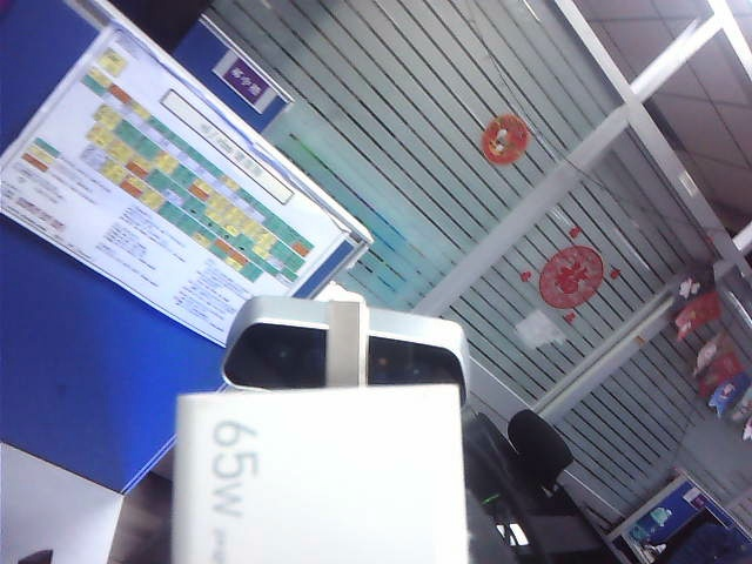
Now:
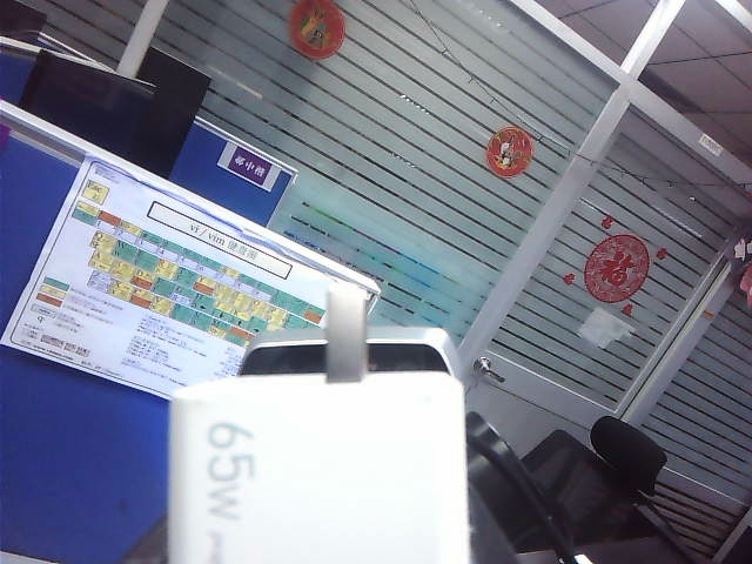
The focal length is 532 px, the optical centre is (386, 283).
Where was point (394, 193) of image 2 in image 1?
[381, 147]
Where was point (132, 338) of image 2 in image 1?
[112, 224]
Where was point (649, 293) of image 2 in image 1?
[593, 307]
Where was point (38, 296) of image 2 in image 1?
[23, 156]
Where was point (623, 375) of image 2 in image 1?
[548, 376]
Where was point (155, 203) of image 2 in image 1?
[171, 91]
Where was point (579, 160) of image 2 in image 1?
[567, 166]
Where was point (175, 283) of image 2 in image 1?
[171, 180]
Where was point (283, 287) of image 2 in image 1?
[280, 212]
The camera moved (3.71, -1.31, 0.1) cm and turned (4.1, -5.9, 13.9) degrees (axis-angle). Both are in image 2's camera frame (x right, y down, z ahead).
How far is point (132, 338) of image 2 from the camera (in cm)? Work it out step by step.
In image 1: (112, 224)
Lens distortion: small
With the camera's turn undone = (112, 224) rotated by (-4.1, 5.9, -13.9) degrees = (177, 322)
Shift in x = 177 - 132 = 45 px
Pixels from centre = 177 - 386 = -209 px
Depth = (focal length · move right - pixels from centre · move ahead) / shift = (532 · 3.71 - (-209) · 0.1) / 45 = (1973.72 - (-20.9)) / 45 = 1994.62 / 45 = 44.3 cm
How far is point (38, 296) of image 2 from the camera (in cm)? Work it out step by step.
In image 1: (23, 156)
Lens distortion: small
With the camera's turn undone = (23, 156) rotated by (-4.1, 5.9, -13.9) degrees = (87, 280)
Shift in x = 87 - 38 = 49 px
Pixels from centre = 87 - 386 = -299 px
Depth = (focal length · move right - pixels from centre · move ahead) / shift = (532 · 3.71 - (-299) · 0.1) / 49 = (1973.72 - (-29.9)) / 49 = 2003.62 / 49 = 40.9 cm
